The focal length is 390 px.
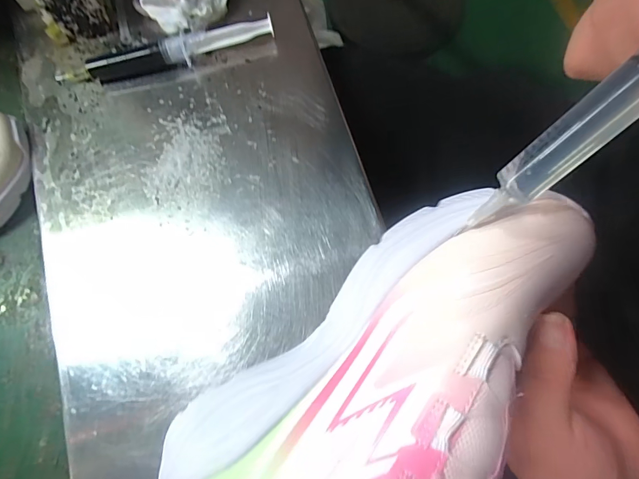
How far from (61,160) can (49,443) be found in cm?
20.2

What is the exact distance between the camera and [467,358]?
0.144 m

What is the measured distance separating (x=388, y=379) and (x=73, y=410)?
0.215 meters

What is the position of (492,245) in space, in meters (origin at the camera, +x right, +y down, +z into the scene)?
(0.071, 0.002, 0.160)

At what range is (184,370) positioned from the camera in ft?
0.827

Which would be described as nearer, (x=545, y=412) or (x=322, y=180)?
(x=545, y=412)

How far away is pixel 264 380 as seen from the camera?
182 millimetres

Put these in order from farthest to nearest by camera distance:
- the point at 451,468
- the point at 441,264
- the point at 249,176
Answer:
the point at 249,176 > the point at 441,264 > the point at 451,468

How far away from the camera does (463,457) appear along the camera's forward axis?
132 millimetres

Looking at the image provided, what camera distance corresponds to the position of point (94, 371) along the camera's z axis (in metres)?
0.253

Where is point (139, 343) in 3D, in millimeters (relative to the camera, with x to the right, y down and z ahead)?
(-119, 69, 257)

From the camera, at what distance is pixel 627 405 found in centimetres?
20.6

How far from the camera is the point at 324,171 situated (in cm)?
28.7

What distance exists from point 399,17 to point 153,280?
1188mm

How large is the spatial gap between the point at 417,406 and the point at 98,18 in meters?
0.357

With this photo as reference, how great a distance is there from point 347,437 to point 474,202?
4.37 inches

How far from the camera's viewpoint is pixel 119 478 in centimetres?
23.6

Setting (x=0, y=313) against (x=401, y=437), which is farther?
(x=0, y=313)

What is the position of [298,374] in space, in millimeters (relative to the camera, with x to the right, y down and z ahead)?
(-10, 62, 177)

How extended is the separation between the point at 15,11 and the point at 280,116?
240mm

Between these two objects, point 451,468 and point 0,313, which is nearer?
point 451,468

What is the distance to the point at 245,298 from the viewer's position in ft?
0.870

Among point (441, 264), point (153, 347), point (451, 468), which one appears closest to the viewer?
point (451, 468)
